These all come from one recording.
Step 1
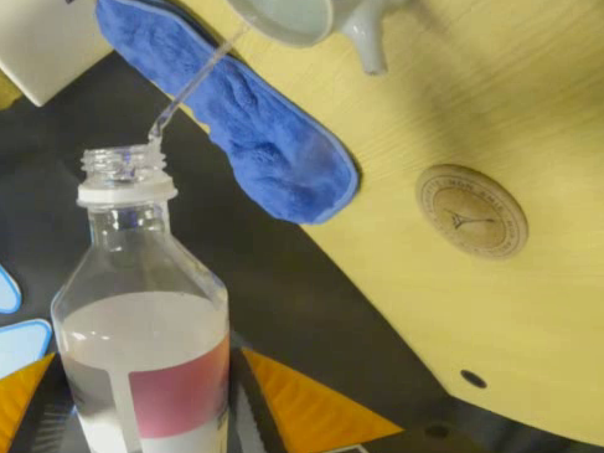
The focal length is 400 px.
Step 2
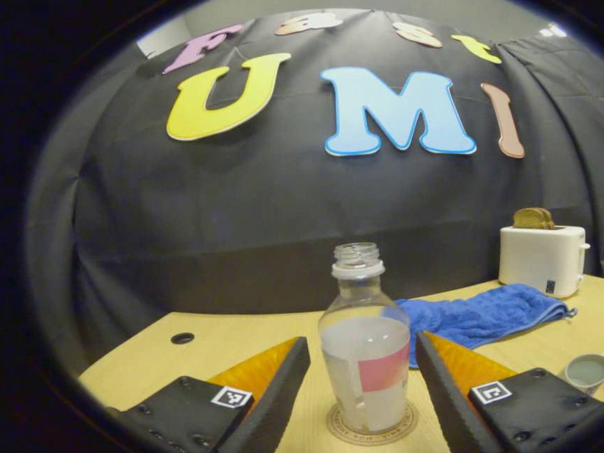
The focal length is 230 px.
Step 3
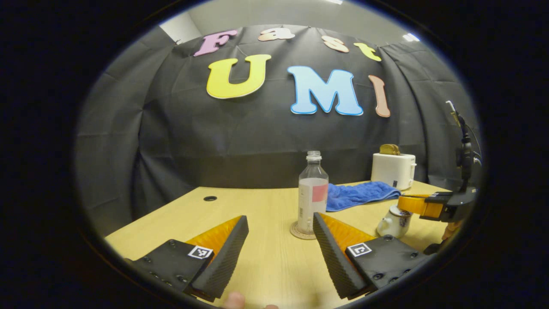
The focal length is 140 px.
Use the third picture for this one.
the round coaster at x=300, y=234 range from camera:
0.263 m
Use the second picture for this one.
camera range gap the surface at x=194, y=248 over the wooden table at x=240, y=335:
0.088 m
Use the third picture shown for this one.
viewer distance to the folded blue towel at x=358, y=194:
0.406 m
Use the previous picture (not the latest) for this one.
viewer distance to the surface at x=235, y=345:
0.365 m
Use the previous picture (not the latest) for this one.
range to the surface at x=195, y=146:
0.492 m
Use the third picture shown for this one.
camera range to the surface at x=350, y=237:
0.075 m
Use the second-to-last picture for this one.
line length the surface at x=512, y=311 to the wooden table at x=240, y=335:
0.525 m
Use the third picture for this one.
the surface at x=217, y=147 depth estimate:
0.599 m
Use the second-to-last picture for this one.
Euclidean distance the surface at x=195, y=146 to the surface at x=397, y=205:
0.507 m
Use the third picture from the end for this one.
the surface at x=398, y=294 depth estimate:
0.526 m
